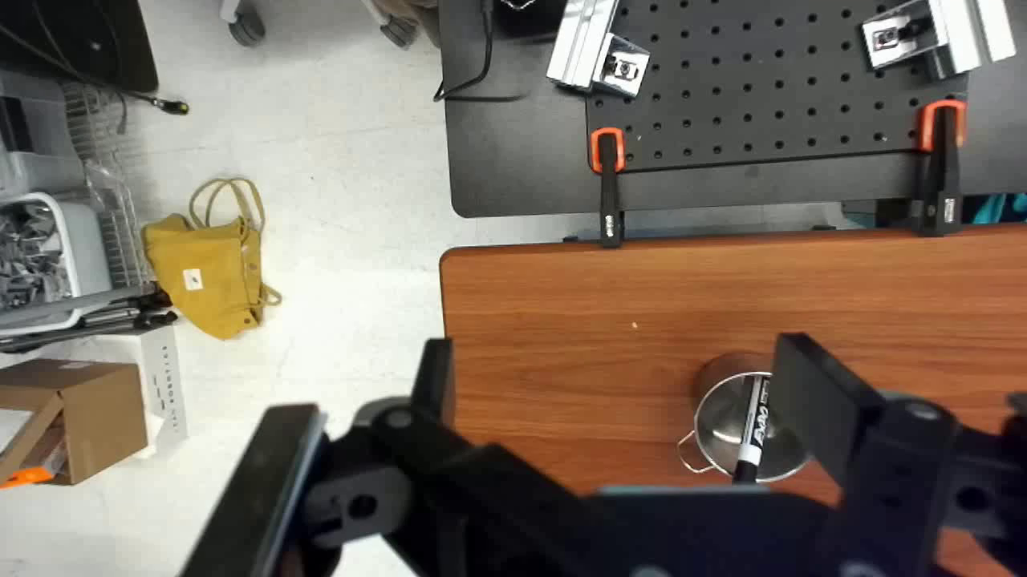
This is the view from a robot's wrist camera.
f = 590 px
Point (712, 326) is 0.0 centimeters above the tabletop.
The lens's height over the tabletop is 57.7 centimeters.
